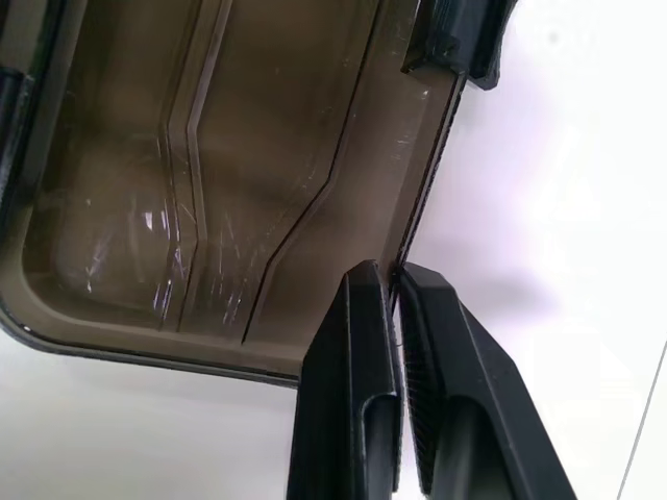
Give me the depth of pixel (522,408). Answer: ~6.0 centimetres
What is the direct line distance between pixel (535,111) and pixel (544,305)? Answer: ~6.5 centimetres
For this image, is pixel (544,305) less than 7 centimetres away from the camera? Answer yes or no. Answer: no
